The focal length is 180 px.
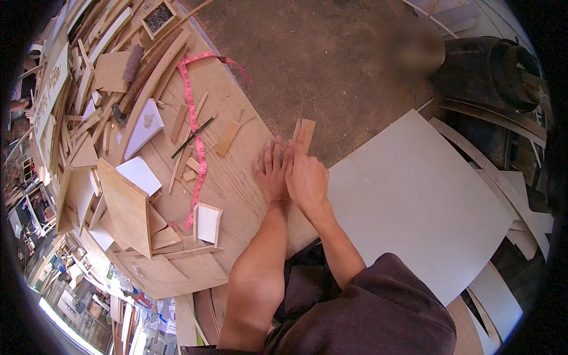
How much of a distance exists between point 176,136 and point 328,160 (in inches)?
38.59

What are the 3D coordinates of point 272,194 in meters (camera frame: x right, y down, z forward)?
(-0.023, 0.058, 0.440)

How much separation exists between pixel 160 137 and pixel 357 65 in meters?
1.206

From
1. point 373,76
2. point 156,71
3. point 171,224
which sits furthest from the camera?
point 373,76

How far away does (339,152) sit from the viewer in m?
1.187

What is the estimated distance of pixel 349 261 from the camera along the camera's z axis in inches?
12.01

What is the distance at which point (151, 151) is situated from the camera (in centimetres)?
42.0

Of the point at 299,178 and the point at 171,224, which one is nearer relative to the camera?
the point at 299,178

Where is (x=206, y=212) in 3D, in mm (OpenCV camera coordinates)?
(-213, 116, 472)

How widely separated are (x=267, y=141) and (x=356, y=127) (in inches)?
36.54

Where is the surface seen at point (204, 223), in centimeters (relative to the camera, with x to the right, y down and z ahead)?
(-22.9, 15.6, 48.8)

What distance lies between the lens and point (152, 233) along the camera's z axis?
1.554 feet

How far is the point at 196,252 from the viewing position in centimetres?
52.6

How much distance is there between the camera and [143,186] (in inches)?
15.73

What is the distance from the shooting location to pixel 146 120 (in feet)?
1.174

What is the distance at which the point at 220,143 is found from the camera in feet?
1.407

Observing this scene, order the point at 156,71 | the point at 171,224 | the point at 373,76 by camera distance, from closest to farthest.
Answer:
the point at 156,71, the point at 171,224, the point at 373,76

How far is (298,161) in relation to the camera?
330 mm

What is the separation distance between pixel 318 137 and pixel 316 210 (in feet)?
3.009

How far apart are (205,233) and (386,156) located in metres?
1.151

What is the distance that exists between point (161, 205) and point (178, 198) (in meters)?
0.075

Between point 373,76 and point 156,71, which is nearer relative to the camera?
point 156,71
